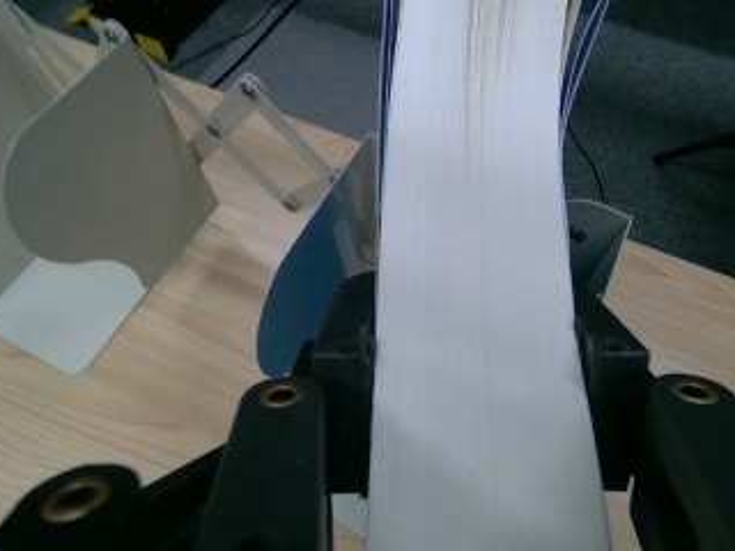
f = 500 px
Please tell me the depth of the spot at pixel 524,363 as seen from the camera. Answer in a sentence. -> Relative to the camera, the spot at pixel 524,363 sits at a depth of 74mm.
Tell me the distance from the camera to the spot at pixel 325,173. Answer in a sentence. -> Relative to the camera, the spot at pixel 325,173 sits at a depth of 263mm.
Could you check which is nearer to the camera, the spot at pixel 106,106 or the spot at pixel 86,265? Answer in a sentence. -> Comparing how far the spot at pixel 106,106 and the spot at pixel 86,265 are from the camera, the nearer is the spot at pixel 106,106.
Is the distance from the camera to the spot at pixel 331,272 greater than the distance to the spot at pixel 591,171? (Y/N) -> N
